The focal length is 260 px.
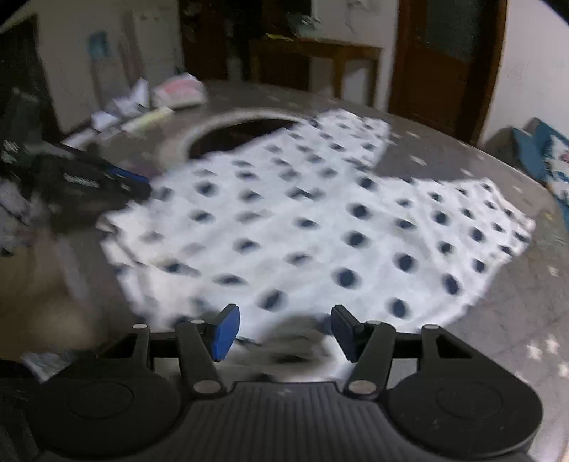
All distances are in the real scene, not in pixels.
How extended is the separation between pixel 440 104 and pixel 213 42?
290.7 centimetres

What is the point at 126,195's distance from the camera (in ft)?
0.792

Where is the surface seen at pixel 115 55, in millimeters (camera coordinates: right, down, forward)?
(-2151, -2433, 2176)

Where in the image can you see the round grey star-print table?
(533, 302)

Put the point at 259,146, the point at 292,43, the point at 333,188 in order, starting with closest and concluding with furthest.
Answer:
the point at 333,188
the point at 259,146
the point at 292,43

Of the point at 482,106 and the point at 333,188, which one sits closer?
the point at 333,188

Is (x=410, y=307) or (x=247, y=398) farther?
(x=410, y=307)

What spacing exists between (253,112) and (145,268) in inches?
17.47

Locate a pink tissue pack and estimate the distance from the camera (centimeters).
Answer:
(181, 91), 54.0 centimeters

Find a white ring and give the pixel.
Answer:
(235,137)

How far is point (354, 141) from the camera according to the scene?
424mm

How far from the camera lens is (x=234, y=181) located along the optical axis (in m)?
0.332

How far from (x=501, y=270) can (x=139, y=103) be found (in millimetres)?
928

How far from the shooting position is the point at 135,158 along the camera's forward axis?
15.70 inches

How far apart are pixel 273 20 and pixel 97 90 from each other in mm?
2318

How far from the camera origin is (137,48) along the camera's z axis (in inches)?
84.44

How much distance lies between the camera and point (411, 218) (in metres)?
0.282

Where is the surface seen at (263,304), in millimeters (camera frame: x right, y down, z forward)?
(-16, 47, 210)

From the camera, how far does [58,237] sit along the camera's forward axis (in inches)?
10.50

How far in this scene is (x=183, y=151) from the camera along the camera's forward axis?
407mm
